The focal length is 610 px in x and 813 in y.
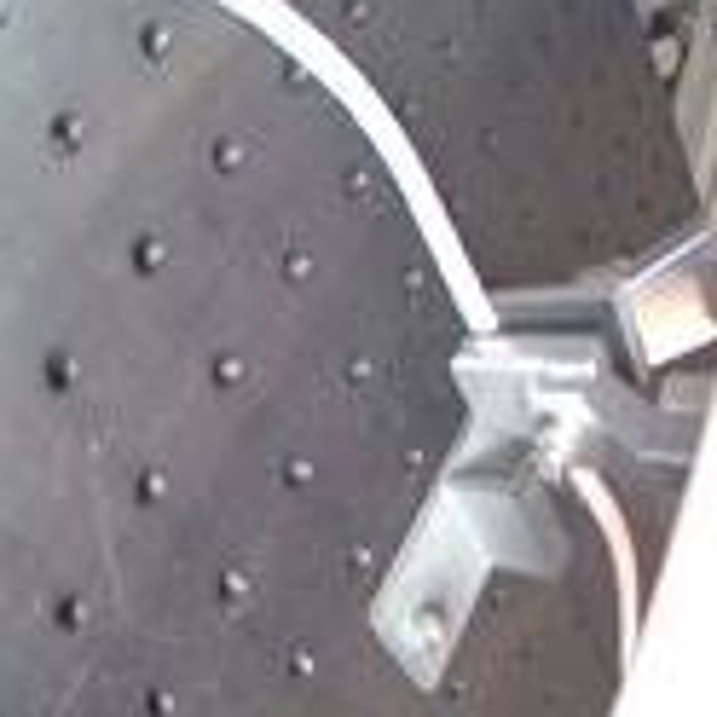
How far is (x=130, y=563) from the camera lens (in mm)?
114

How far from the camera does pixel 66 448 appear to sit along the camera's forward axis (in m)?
0.107

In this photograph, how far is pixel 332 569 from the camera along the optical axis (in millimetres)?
143

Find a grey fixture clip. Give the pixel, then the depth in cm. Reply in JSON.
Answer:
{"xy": [488, 523], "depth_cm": 16.1}

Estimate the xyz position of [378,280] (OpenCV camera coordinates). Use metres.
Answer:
(0.005, -0.015, 0.154)

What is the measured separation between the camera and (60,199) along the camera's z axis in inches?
4.19

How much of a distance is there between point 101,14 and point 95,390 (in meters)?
0.058

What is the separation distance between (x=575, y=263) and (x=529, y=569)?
0.299 ft

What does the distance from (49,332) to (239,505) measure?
4.9 cm

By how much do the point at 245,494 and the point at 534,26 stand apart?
16.0 centimetres

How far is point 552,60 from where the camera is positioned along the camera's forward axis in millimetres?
207

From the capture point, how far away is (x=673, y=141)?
0.899 feet

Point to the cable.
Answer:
(390, 135)

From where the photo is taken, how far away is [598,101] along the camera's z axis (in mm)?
227

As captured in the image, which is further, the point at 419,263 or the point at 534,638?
the point at 534,638

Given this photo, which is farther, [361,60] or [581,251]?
[581,251]

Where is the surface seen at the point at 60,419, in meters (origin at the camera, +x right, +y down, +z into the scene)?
(-0.057, 0.009, 0.106)

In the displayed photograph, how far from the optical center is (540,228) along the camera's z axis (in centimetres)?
19.8

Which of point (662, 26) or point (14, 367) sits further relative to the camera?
point (662, 26)
